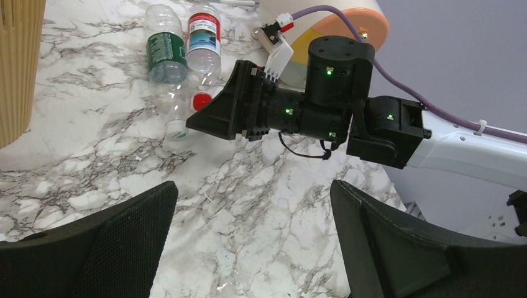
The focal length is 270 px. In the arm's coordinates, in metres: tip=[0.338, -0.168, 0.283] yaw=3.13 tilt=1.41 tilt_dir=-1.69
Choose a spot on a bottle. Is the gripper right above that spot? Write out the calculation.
Bottle: pixel (204, 43)
Going straight down, the gripper lands at: (135, 250)
Error right in the image ≈ 0.026 m
Error up in the image ≈ 0.337 m
Image right, in the arm's axes = (cos(yaw), sin(yaw)) = (cos(3.13), sin(3.13)) = (-1.000, 0.012)
Image up, in the arm's axes = (-sin(yaw), cos(yaw)) = (-0.012, -1.000)
Move = error right * image right + error up * image up = 0.026 * (-1.000, 0.012) + 0.337 * (-0.012, -1.000) = (-0.030, -0.337) m
New position = tip + move = (0.338, -0.168) + (-0.030, -0.337) = (0.308, -0.505) m
Length of the move = sqrt((-0.030)^2 + (-0.337)^2) = 0.338 m
Lined up (within 0.02 m)? 0.338 >= 0.02, so no
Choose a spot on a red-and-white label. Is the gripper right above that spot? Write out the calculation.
Red-and-white label: pixel (204, 24)
Going straight down, the gripper lands at: (135, 250)
Error right in the image ≈ 0.021 m
Error up in the image ≈ 0.386 m
Image right, in the arm's axes = (cos(yaw), sin(yaw)) = (cos(3.13), sin(3.13)) = (-1.000, 0.012)
Image up, in the arm's axes = (-sin(yaw), cos(yaw)) = (-0.012, -1.000)
Move = error right * image right + error up * image up = 0.021 * (-1.000, 0.012) + 0.386 * (-0.012, -1.000) = (-0.026, -0.386) m
New position = tip + move = (0.338, -0.168) + (-0.026, -0.386) = (0.312, -0.554) m
Length of the move = sqrt((-0.026)^2 + (-0.386)^2) = 0.387 m
Lined up (within 0.02 m)? 0.387 >= 0.02, so no
